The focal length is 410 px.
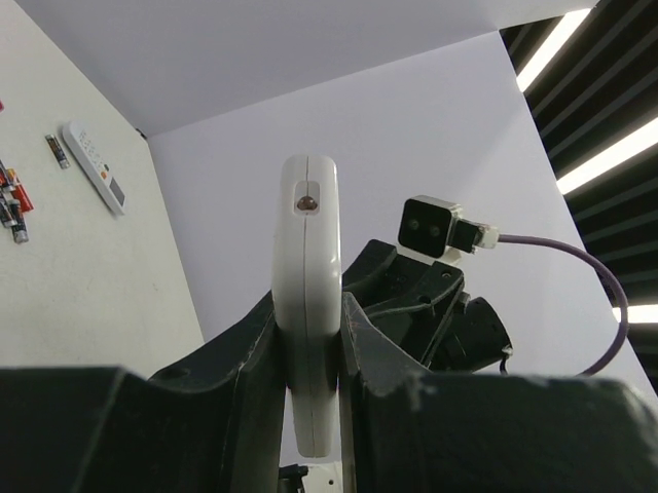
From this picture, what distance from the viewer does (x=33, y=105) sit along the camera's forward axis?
492mm

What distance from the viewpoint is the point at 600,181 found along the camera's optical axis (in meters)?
2.28

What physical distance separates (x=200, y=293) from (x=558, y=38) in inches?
90.64

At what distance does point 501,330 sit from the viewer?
1.097 feet

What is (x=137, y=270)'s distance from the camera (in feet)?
2.07

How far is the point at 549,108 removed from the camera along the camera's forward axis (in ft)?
8.31

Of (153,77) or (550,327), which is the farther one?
(550,327)

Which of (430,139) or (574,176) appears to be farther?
(574,176)

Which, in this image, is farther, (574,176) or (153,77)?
(574,176)

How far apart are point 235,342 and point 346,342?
0.084ft

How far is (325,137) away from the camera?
3.175ft

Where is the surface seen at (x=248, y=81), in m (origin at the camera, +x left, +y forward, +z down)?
(0.174, 0.891, -0.376)

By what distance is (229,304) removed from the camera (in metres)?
0.89

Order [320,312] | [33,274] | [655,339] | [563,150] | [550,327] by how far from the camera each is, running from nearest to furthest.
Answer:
[320,312], [33,274], [550,327], [655,339], [563,150]

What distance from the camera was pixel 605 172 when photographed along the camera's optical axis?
2122 millimetres

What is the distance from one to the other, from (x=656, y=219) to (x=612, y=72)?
79.1 cm

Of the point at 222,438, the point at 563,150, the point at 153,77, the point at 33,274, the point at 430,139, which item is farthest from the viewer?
the point at 563,150

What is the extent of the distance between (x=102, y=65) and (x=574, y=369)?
1119 mm

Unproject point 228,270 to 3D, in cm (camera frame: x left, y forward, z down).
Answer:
(21.9, 90.4, 4.4)

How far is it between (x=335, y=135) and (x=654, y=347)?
7.765 feet

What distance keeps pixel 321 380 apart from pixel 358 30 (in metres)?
0.89

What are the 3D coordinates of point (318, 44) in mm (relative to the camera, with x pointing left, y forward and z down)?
(18, 851, -437)

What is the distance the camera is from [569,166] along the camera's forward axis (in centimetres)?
251.9
